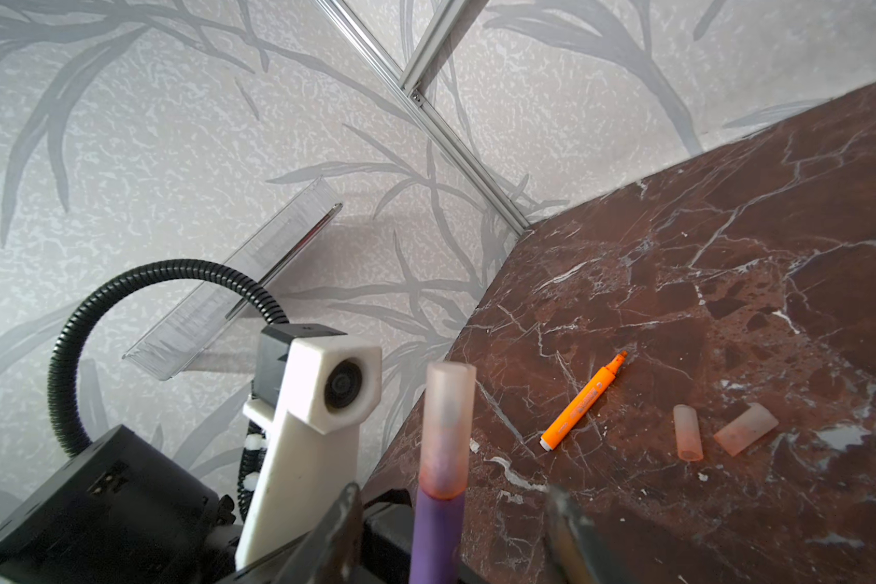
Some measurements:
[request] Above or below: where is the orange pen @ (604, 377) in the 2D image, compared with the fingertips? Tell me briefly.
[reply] The orange pen @ (604, 377) appears above the fingertips in the 2D image.
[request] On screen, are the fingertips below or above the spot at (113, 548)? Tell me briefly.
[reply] In the image, the fingertips are above the spot at (113, 548).
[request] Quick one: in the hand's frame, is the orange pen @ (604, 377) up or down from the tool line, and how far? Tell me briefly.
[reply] It's 13.7 centimetres down in the gripper's frame.
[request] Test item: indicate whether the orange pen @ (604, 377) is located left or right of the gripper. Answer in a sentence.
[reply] With respect to the fingers, the orange pen @ (604, 377) is located on the right.
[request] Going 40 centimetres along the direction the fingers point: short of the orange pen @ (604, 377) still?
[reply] No
